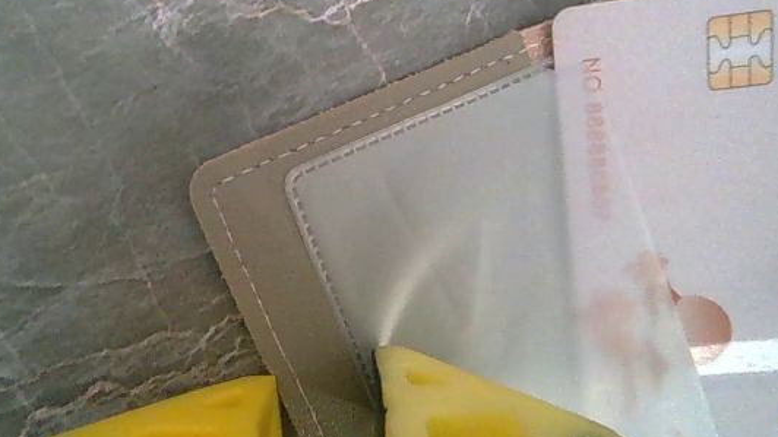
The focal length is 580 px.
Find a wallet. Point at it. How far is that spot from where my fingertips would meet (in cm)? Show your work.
Where the fingertips would meet: pixel (320, 379), depth ≈ 9.4 cm
Wallet: pixel (399, 217), depth ≈ 9.3 cm
Ahead = object depth - fingertip depth = 9.3 - 9.4 = -0.1 cm
Right of the fingertips ≈ 1.3 cm
Down from the fingertips ≈ -2.7 cm
Distance = √(ahead² + right² + down²) = √((-0.1)² + 1.3² + (-2.7)²) = 3.0 cm
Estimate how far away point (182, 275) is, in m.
0.088
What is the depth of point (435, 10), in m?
0.092
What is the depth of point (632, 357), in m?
0.100
